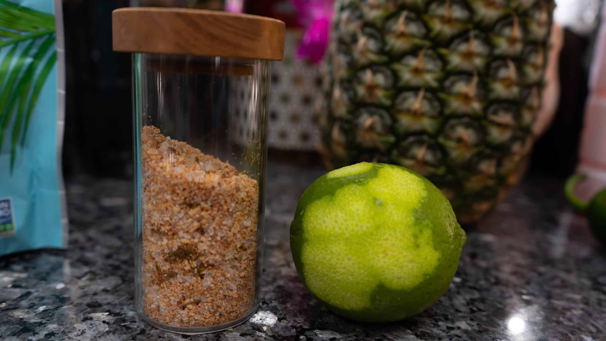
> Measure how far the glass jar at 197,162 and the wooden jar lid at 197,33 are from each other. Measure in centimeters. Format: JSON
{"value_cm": 5.1}
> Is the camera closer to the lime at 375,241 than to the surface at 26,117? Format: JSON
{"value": true}
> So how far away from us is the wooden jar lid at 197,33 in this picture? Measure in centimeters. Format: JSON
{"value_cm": 21.9}
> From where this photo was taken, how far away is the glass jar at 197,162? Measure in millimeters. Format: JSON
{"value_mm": 245}
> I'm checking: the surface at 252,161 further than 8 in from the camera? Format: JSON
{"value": true}
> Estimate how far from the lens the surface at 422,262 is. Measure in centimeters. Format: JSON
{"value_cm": 23.4}
